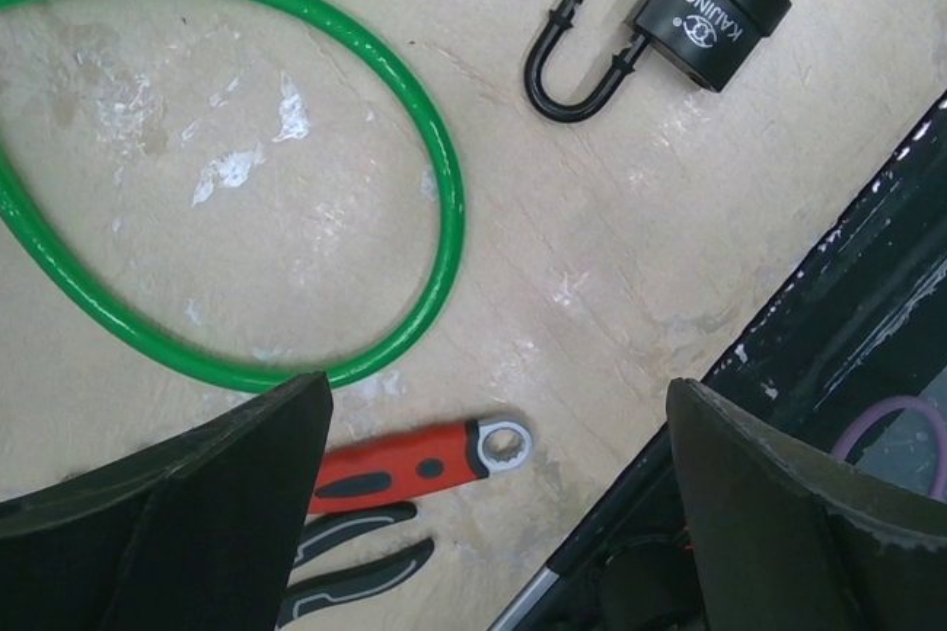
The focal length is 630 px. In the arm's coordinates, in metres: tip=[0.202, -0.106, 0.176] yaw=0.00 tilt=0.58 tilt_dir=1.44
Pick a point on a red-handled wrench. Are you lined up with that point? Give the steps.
Red-handled wrench: at (402, 467)
Going straight down, the gripper lands at: (481, 245)
Offset right in the picture ≈ -0.042 m
Offset up in the picture ≈ -0.113 m
Picture right, in the arm's axes = (cos(yaw), sin(yaw)) = (cos(0.00), sin(0.00)) = (1.000, 0.000)
Picture up, in the arm's axes = (-sin(yaw), cos(yaw)) = (0.000, 1.000)
Move = offset right * picture right + offset up * picture up = -0.042 * (1.000, 0.000) + (-0.113) * (0.000, 1.000) = (-0.042, -0.113) m
Target = tip + move = (0.202, -0.106) + (-0.042, -0.113) = (0.160, -0.219) m
Distance to move = sqrt((-0.042)^2 + (-0.113)^2) = 0.121 m
Lined up (within 0.02 m)? 0.121 >= 0.02, so no
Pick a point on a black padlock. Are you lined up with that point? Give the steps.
Black padlock: at (714, 5)
Going straight down, the gripper lands at: (481, 245)
Offset right in the picture ≈ 0.098 m
Offset up in the picture ≈ 0.108 m
Picture right, in the arm's axes = (cos(yaw), sin(yaw)) = (cos(0.00), sin(0.00)) = (1.000, 0.000)
Picture up, in the arm's axes = (-sin(yaw), cos(yaw)) = (0.000, 1.000)
Move = offset right * picture right + offset up * picture up = 0.098 * (1.000, 0.000) + 0.108 * (0.000, 1.000) = (0.098, 0.108) m
Target = tip + move = (0.202, -0.106) + (0.098, 0.108) = (0.300, 0.002) m
Distance to move = sqrt(0.098^2 + 0.108^2) = 0.146 m
Lined up (within 0.02 m)? 0.146 >= 0.02, so no
